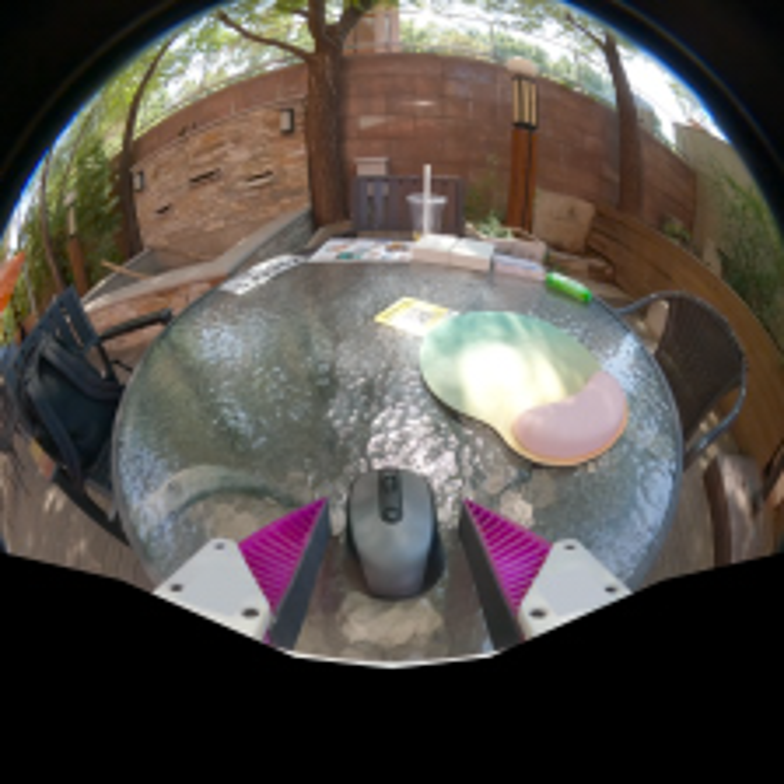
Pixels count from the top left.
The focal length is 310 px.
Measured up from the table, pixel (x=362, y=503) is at 26 millimetres.
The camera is 201 millimetres above the table.
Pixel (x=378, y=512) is 28 millimetres above the table.
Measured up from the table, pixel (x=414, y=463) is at 0 millimetres.
